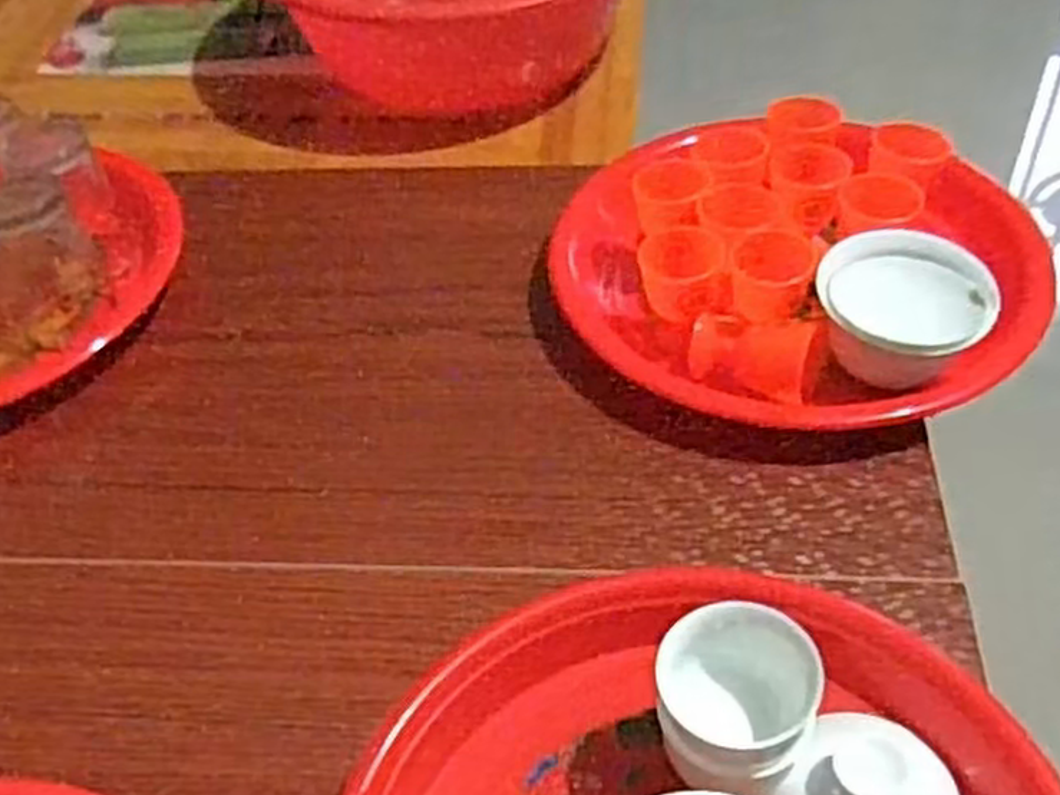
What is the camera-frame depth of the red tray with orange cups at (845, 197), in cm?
58.2
